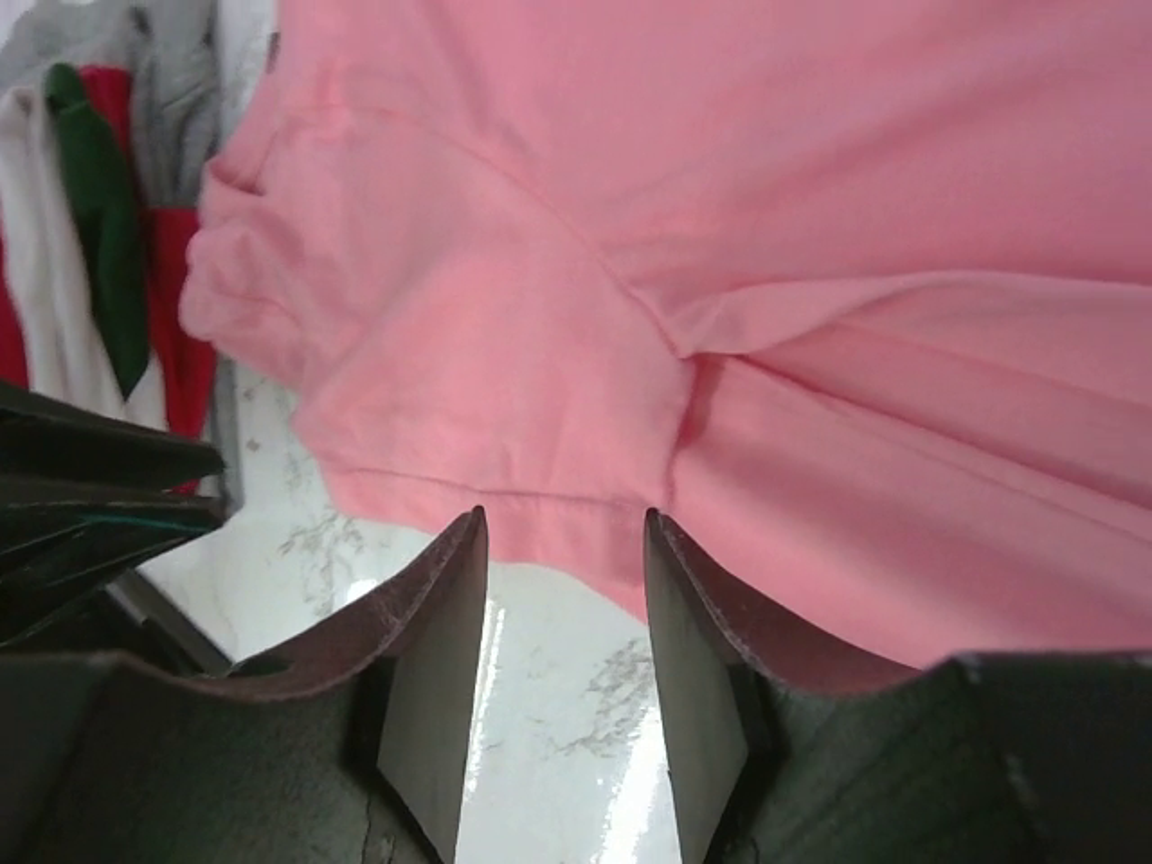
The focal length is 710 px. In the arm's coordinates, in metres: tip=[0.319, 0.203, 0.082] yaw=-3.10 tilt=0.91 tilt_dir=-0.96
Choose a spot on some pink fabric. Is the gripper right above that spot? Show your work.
Pink fabric: at (785, 274)
Spot straight below the gripper: (702, 476)
Error right in the image ≈ 0.023 m
Error up in the image ≈ 0.056 m
Image right, in the arm's axes = (cos(yaw), sin(yaw)) = (cos(-3.10), sin(-3.10)) = (-0.999, -0.042)
Image up, in the arm's axes = (-sin(yaw), cos(yaw)) = (0.042, -0.999)
Move = error right × image right + error up × image up = 0.023 × (-0.999, -0.042) + 0.056 × (0.042, -0.999) = (-0.021, -0.057) m
New position = tip + move = (0.319, 0.203) + (-0.021, -0.057) = (0.298, 0.146) m
Length of the move = √((-0.021)² + (-0.057)²) = 0.061 m
Lined up (within 0.02 m)? 0.061 ≥ 0.02, so no
